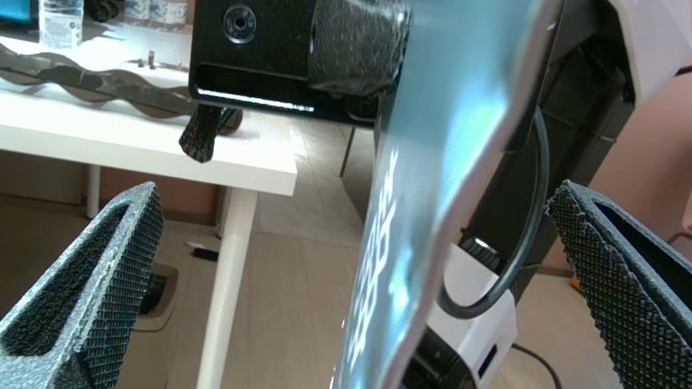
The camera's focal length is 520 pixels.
point (321, 256) depth estimate:
2.02m
closer to camera (point (334, 248) vs point (283, 316)):
point (283, 316)
point (301, 303) to point (283, 316) straight line:
0.11m
Euclidean point (334, 248)–point (641, 150):
1.36m
distant one of point (516, 386), point (186, 197):
point (186, 197)
Euclidean distance point (516, 386) to point (321, 256):
0.82m
excess range of point (641, 150) relative to point (301, 303):
0.56m
